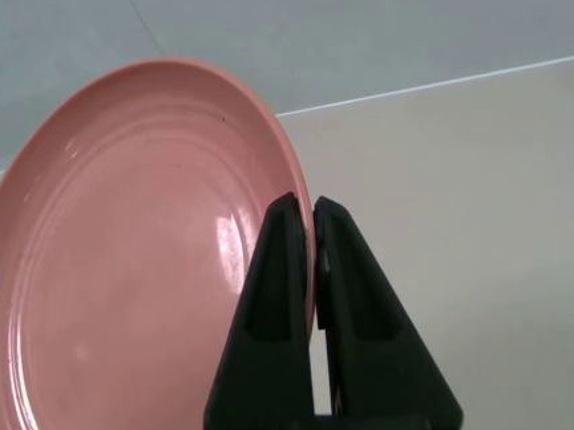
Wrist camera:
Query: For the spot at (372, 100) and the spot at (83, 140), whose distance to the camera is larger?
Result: The spot at (372, 100)
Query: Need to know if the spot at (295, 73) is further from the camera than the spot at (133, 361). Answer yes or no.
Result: Yes
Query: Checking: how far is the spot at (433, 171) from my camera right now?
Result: About 0.467 m
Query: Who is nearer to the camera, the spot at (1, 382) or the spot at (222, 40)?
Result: The spot at (1, 382)
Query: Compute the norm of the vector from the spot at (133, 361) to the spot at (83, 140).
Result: About 0.090 m
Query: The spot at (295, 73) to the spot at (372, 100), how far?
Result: About 0.126 m
